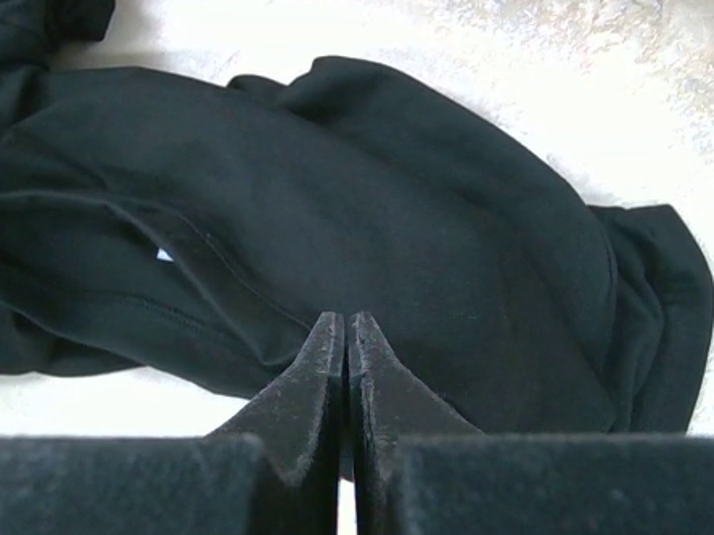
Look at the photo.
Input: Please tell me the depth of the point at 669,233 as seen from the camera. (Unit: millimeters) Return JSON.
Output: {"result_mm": 242}
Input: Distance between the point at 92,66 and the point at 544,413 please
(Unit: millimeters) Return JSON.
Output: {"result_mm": 287}
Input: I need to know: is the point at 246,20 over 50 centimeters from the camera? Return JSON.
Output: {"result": false}
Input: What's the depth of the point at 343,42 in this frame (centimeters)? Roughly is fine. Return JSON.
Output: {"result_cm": 30}
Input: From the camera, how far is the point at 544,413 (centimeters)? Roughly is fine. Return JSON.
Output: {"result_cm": 22}
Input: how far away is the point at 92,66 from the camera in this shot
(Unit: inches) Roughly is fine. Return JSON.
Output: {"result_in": 13}
